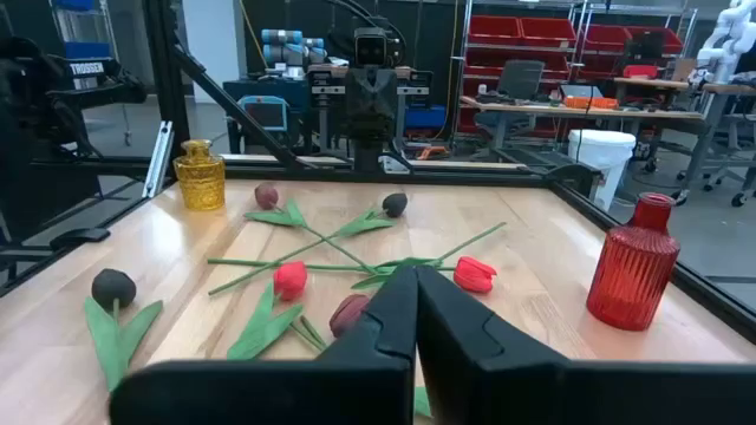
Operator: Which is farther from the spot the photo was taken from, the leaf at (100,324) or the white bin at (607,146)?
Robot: It's the white bin.
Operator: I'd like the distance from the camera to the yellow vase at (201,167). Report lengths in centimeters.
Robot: Approximately 57.9 cm.
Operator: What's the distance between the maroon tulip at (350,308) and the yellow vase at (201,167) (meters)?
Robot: approx 0.377 m
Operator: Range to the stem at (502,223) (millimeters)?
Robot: I'd estimate 587 mm.
